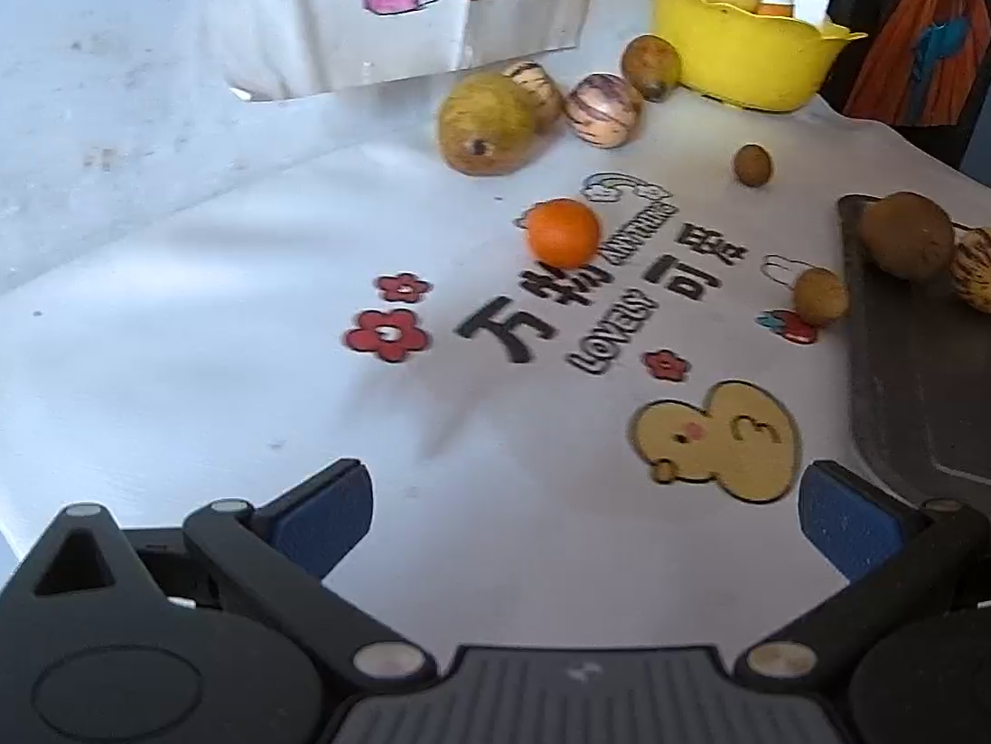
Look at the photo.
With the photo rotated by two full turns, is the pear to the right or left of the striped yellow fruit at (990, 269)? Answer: Left
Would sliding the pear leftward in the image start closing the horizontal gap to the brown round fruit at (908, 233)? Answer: No
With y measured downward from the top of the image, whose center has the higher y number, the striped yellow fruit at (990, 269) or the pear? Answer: The striped yellow fruit
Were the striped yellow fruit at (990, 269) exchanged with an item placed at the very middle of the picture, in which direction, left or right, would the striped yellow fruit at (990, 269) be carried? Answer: Left
